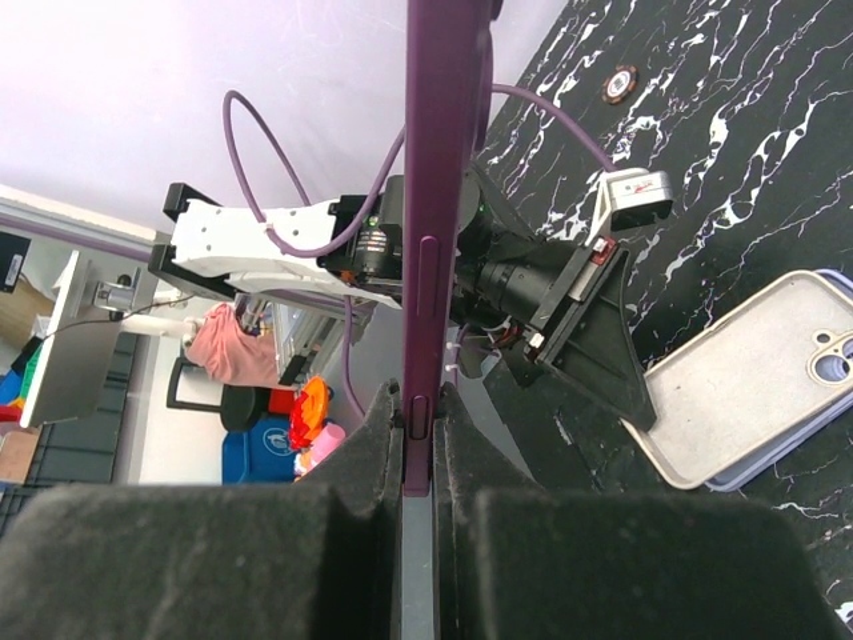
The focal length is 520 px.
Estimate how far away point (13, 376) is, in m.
2.387
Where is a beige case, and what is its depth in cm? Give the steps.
Pixel: (741, 383)
Edges: (712, 325), (784, 431)
Span in pixels = √((784 − 712)² + (431 − 325)²) = 128 px
Actual span ≈ 8.1 cm
Distance from the camera = focal length × actual span ÷ span in pixels = 520 × 8.1 ÷ 128 = 32.9 cm
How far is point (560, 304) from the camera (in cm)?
35.4
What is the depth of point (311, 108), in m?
0.689
